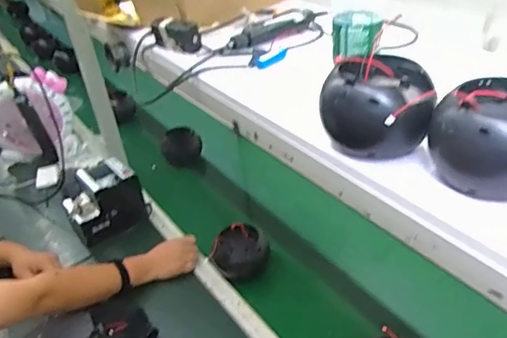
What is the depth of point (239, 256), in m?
1.065
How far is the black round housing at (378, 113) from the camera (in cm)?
54.4
